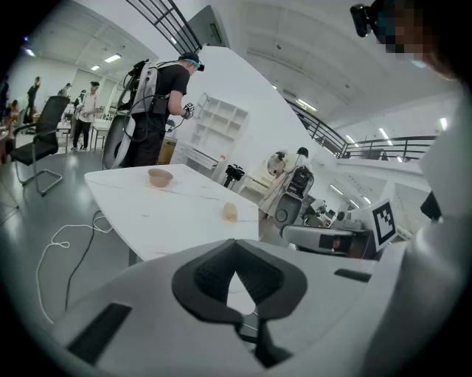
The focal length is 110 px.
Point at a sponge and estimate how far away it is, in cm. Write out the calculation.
Position in the image: (229, 213)
Endpoints: (230, 202), (230, 221)
Size in pixels = 221 − 202 = 19 px
Real size ≈ 8.7 cm
Distance from the camera = focal length × real size / size in pixels = 110 × 8.7 / 19 = 50.4 cm
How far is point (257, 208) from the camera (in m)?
0.767
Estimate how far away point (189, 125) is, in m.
2.315
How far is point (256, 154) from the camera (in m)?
2.388
